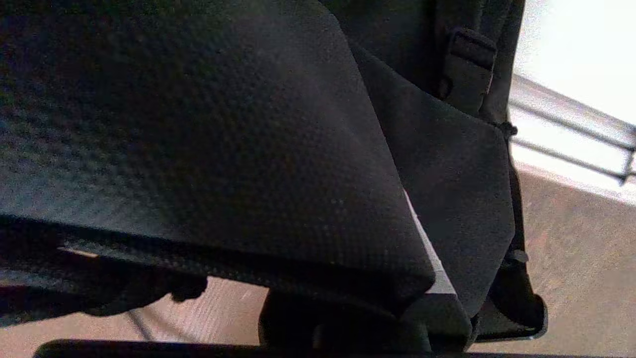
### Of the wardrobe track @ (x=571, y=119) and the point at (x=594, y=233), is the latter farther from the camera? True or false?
True

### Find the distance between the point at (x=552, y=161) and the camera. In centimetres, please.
Around 44.1 centimetres

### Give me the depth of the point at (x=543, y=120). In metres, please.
Around 0.418 metres

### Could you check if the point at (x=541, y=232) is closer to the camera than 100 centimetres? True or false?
True

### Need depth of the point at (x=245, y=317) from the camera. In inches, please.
Around 17.5 inches

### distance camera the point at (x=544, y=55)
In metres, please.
Around 0.387 metres

